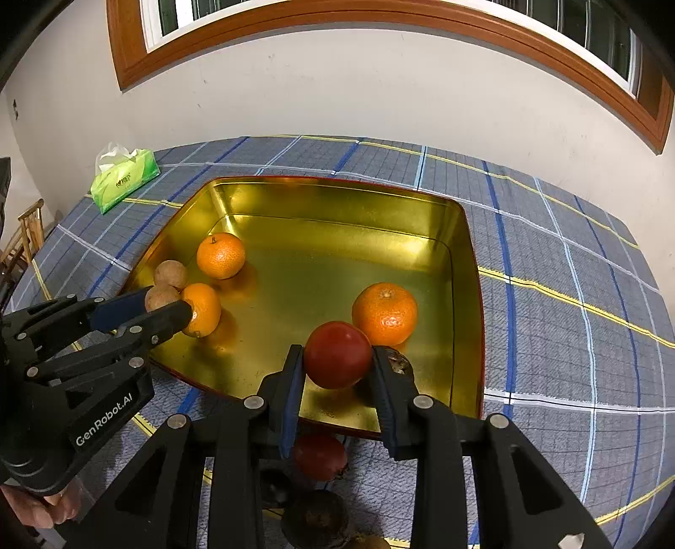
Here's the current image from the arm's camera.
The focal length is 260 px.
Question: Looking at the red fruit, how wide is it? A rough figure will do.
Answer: 3 cm

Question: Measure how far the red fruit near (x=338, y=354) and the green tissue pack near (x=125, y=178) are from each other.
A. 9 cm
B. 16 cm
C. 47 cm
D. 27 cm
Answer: C

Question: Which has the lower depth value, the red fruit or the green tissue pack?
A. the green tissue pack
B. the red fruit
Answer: B

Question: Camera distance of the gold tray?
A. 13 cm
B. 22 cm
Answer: B

